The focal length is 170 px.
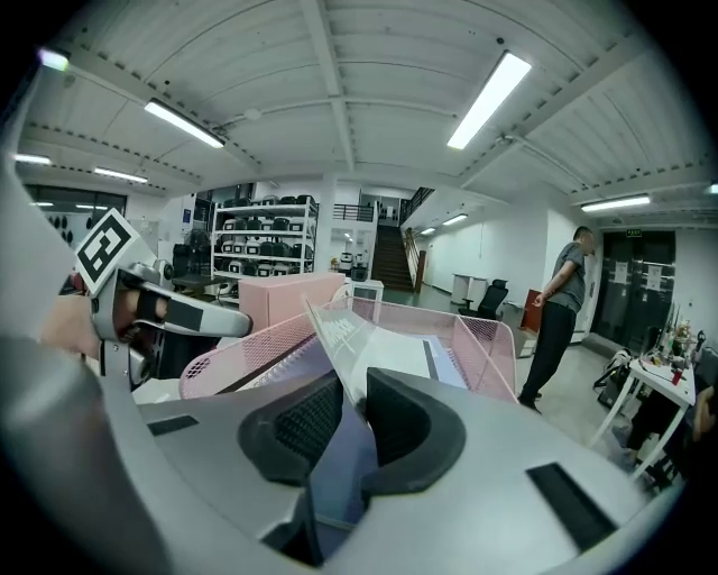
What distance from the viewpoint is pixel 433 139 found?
5.802ft

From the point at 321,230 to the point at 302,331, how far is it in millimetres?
3006

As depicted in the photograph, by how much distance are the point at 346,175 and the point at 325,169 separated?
0.410m

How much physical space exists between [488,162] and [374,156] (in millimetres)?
1770

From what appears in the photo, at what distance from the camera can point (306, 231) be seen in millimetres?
2736

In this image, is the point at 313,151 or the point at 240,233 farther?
the point at 240,233

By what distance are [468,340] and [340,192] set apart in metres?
6.665

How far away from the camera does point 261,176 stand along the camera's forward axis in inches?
112.12

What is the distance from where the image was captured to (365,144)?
2.140 m

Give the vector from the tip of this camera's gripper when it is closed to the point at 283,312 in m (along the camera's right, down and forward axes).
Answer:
(-0.090, -0.016, 0.104)

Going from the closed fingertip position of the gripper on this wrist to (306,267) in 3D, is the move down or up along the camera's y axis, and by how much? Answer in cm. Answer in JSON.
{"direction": "up", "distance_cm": 35.6}

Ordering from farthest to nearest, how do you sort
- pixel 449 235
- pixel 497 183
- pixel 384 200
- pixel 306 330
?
pixel 384 200
pixel 449 235
pixel 497 183
pixel 306 330

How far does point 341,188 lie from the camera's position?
578.0 cm

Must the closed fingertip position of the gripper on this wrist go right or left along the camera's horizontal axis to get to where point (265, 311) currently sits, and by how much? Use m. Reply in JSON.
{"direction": "left", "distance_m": 0.101}

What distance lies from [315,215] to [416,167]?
202.6 centimetres

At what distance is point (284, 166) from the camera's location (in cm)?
277.8

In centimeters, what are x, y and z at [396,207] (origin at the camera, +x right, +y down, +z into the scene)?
(139.8, -274.4, 560.4)

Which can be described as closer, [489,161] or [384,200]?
[489,161]

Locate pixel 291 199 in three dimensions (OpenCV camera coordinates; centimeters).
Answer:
(-112.1, -145.8, 261.0)

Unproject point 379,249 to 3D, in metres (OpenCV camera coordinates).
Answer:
(0.691, -1.064, 5.059)

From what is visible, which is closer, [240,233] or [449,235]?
[240,233]

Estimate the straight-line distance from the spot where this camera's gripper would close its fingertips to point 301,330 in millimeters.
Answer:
143

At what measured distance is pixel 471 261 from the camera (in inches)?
146.14

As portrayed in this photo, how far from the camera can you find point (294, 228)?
269.1 cm

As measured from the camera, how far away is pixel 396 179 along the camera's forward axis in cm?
269.4

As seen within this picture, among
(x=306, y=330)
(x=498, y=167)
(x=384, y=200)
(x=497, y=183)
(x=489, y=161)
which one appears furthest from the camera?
(x=384, y=200)

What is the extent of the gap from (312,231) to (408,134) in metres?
2.203
